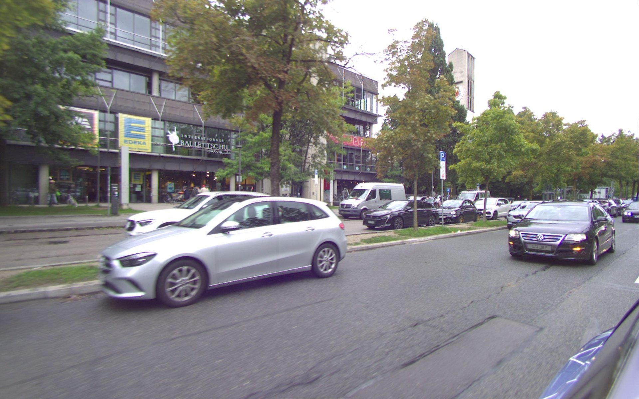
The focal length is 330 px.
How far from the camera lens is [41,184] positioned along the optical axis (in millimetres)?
24882

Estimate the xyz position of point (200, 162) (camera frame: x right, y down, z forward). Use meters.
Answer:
(-11.29, -3.16, 32.53)

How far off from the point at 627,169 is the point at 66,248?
4447 cm

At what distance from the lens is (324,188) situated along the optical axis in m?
33.6

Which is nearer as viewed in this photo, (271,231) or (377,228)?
(271,231)

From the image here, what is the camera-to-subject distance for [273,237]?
18.5 ft

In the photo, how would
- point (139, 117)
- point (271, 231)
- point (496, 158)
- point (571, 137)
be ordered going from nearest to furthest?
point (271, 231)
point (496, 158)
point (571, 137)
point (139, 117)

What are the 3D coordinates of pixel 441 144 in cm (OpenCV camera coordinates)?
(1658, -647, 4323)

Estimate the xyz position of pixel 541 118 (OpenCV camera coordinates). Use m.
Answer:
(14.52, -4.75, 21.23)

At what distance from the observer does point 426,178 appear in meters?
45.1

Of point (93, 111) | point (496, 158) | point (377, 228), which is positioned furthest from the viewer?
point (93, 111)

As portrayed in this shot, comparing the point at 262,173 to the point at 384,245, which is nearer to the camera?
the point at 384,245

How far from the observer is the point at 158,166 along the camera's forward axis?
2995 cm

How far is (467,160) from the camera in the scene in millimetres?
17536

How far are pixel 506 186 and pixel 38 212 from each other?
7446 cm

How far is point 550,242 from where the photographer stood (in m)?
7.61

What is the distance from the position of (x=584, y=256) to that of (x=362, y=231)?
820 cm

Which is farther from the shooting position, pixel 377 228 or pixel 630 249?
pixel 377 228

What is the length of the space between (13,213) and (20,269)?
582 inches

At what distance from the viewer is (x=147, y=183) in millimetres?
30993

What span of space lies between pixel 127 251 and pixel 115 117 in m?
28.1

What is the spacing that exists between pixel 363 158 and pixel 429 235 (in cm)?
4165

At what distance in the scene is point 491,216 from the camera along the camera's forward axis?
22.0m
